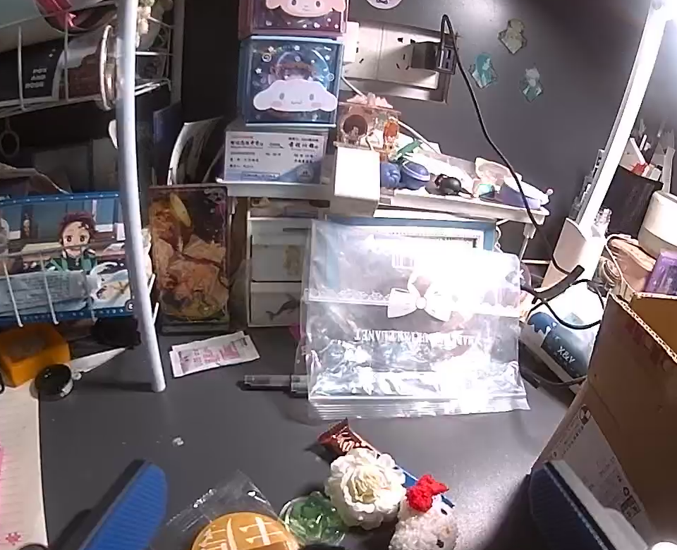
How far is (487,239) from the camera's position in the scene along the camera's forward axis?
0.451m

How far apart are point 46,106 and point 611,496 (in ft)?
1.540

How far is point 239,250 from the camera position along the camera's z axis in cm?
43.3

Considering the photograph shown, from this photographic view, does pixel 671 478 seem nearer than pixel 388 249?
Yes

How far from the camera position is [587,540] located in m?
0.066

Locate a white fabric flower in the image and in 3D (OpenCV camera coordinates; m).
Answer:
[363,488], at (0.017, 0.142, 0.263)

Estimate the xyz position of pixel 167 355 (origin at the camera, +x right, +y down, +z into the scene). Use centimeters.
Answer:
(-17.3, 7.7, 40.6)

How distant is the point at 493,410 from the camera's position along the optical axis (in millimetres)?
380

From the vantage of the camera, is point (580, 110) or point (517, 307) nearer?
point (517, 307)

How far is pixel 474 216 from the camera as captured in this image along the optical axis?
0.440m

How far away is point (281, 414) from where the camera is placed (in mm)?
353

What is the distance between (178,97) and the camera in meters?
0.469

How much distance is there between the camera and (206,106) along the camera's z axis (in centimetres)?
48.0

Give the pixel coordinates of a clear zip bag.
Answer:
(411, 326)

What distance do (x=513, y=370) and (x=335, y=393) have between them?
0.193 m

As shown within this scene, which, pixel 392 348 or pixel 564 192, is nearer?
pixel 392 348

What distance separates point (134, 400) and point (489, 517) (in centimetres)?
31.6

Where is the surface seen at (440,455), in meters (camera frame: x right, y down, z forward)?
(0.085, 0.148, 0.329)

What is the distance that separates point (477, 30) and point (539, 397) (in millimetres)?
476
